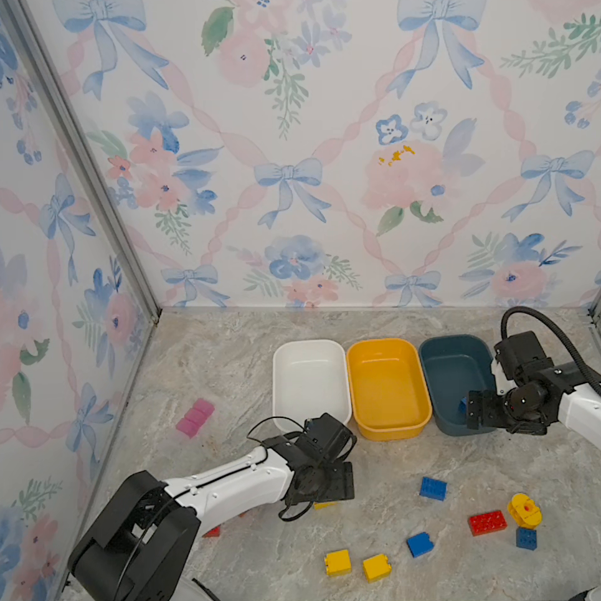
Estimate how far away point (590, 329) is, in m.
1.226
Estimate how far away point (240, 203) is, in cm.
103.1
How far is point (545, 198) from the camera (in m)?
1.024
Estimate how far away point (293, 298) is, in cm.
124.2
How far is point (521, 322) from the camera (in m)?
1.212
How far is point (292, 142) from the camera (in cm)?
92.9
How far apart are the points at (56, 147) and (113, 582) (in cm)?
81.7
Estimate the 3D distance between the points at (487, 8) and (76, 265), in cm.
87.7
